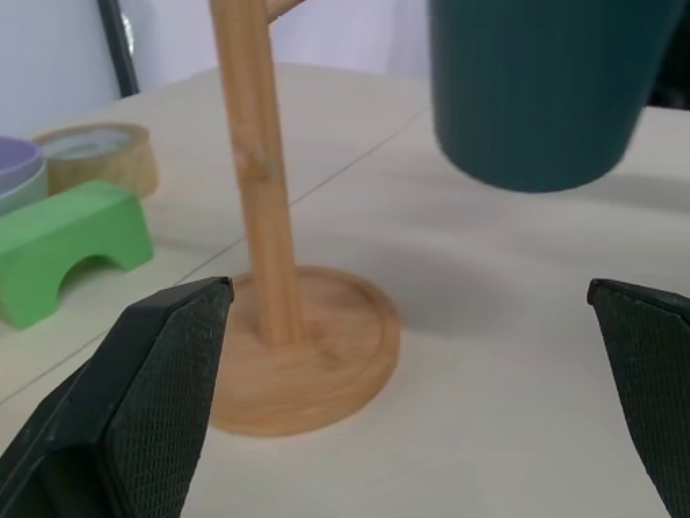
How far away does point (x=666, y=437) sit from the point where this was shot, in cm?
Approx. 7.6 cm.
What distance is point (x=235, y=12) from the camera at, in cm?
Approx. 19.6 cm.
What is the depth value of point (x=246, y=185), in cm?
Approx. 23.3 cm.
Tell me the distance from the viewpoint to point (x=151, y=254). (in cm)
Approx. 38.0 cm.
